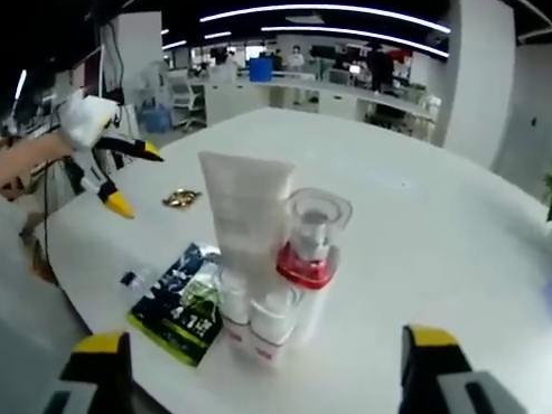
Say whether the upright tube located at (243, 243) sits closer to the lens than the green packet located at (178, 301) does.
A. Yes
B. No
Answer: A
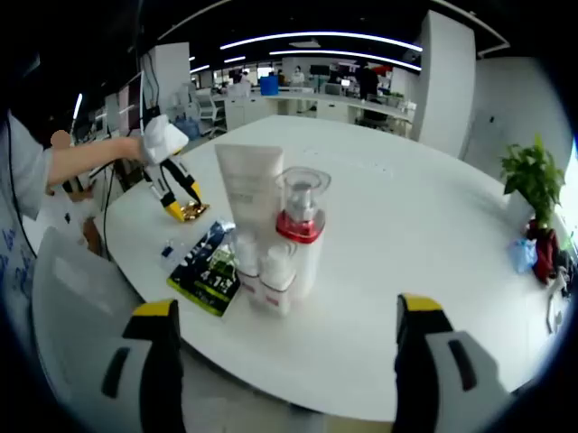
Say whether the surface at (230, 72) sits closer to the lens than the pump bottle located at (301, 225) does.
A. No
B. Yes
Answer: A
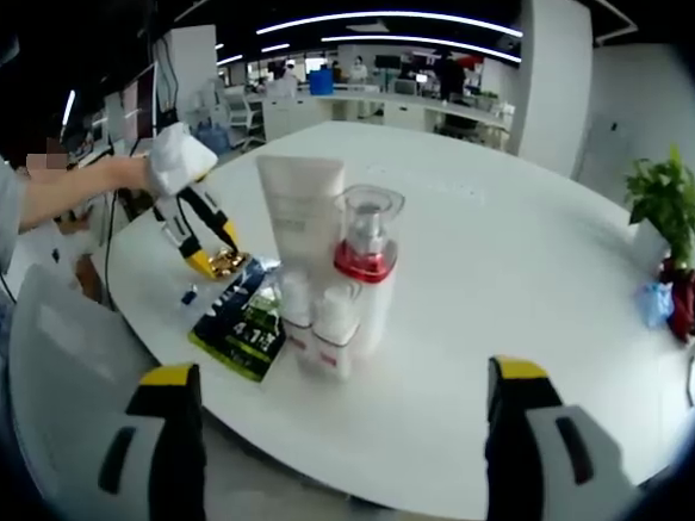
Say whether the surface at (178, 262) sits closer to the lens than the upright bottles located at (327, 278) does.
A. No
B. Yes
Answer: A
